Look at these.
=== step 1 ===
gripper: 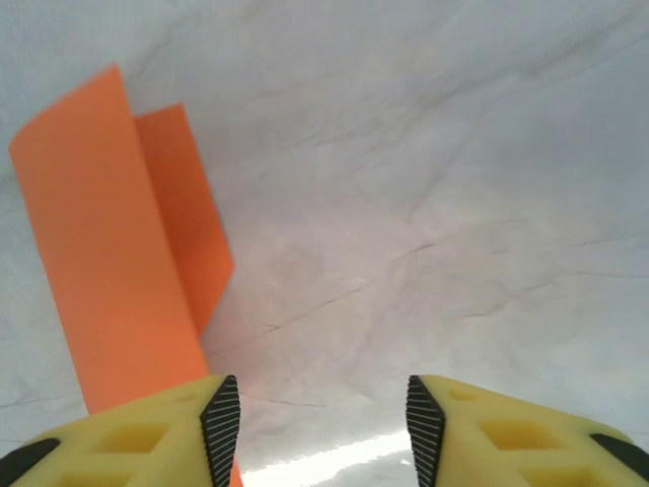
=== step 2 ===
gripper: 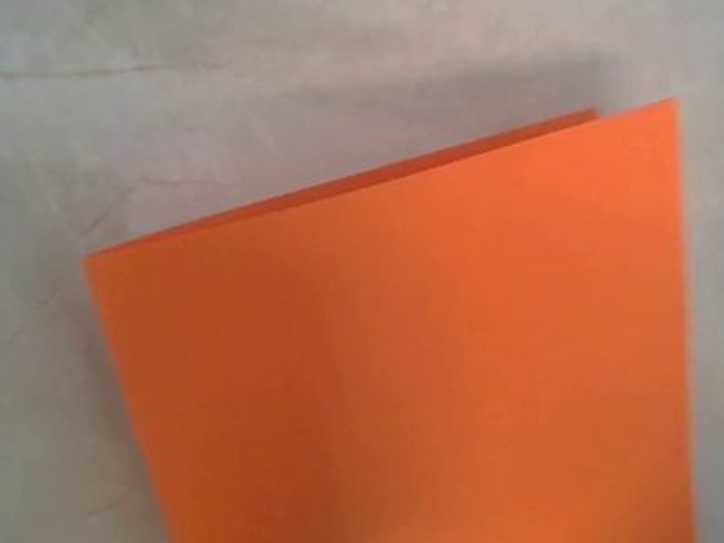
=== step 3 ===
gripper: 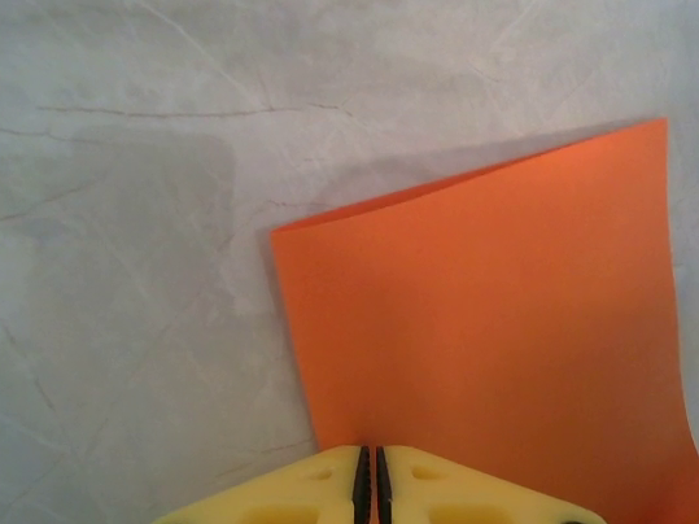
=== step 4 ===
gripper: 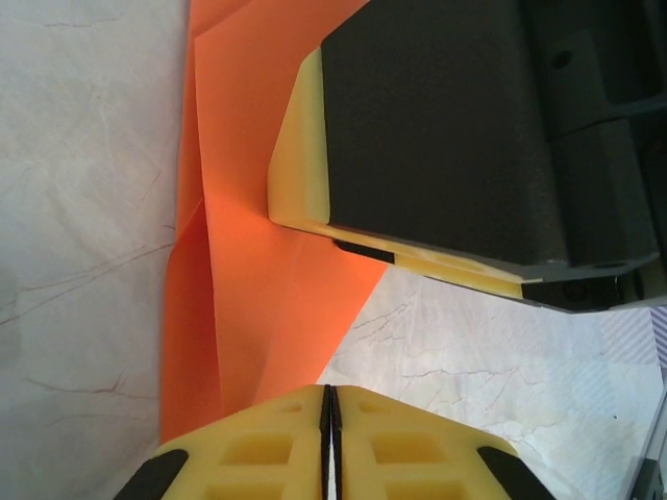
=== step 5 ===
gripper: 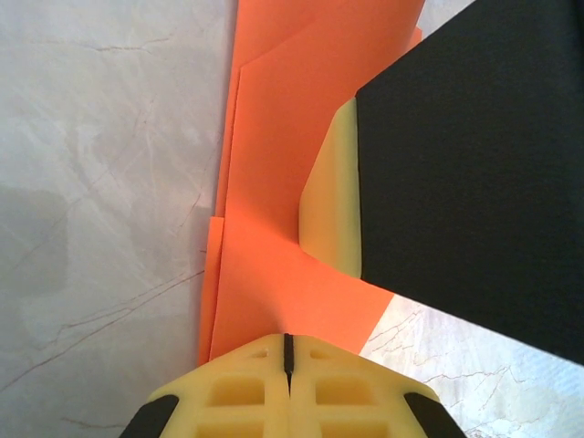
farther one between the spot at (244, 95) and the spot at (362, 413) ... the spot at (244, 95)
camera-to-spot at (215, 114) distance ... 9.1 cm
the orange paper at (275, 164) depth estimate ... 10.1 cm
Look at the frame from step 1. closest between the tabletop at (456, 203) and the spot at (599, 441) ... the spot at (599, 441)
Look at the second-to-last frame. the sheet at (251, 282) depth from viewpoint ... 11.1 cm
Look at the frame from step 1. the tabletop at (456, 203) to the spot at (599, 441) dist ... 18.0 cm
